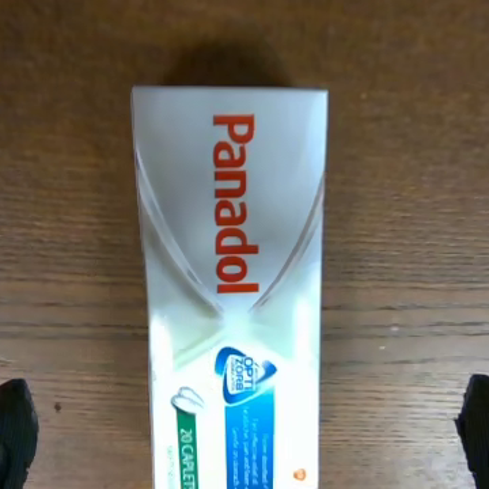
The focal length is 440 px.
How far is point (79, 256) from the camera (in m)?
0.146
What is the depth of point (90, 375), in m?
0.153
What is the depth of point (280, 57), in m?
0.140
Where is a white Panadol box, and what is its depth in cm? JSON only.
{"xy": [228, 141], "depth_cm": 11.7}
